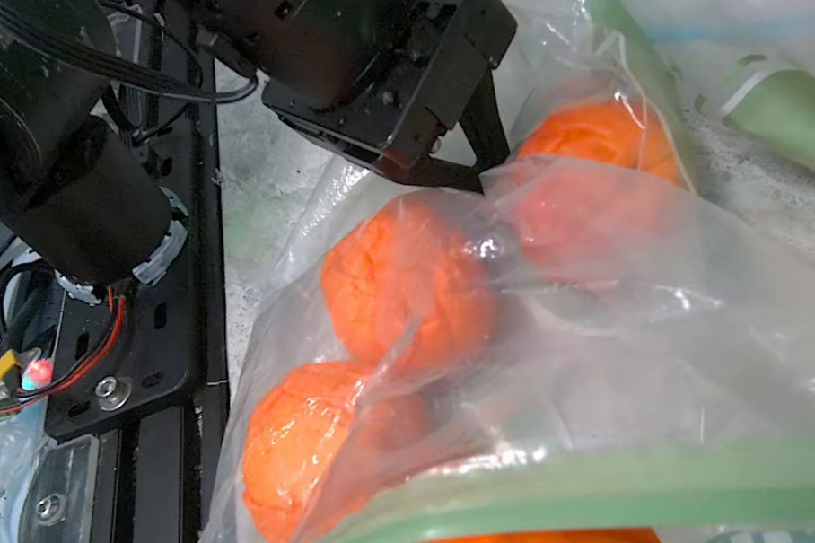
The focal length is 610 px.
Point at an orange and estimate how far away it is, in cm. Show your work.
Pixel: (411, 301)
Endpoints: (342, 341), (468, 251)
Apparent size = √((468 - 342)² + (341 - 251)²) = 155 px
True size ≈ 5.2 cm
Depth = focal length × true size / apparent size = 610 × 5.2 / 155 = 20.5 cm
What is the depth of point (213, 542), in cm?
22.7
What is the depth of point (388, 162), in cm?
21.1
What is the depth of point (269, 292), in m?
0.295
